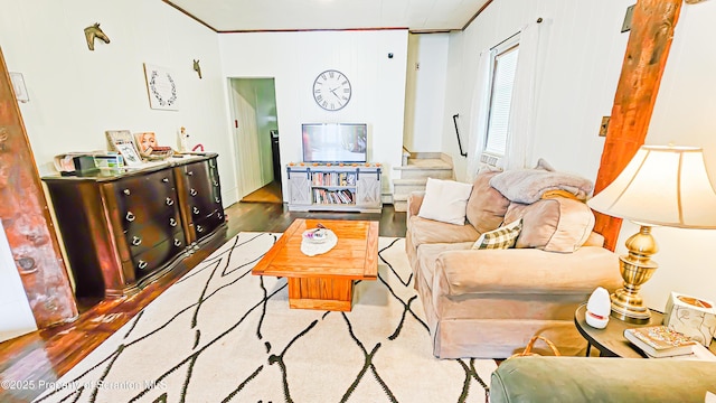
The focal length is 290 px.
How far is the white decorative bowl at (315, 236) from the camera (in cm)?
211.1
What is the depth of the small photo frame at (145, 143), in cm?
283.6
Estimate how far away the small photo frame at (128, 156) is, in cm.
254.0
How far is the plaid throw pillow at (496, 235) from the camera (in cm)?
162.8
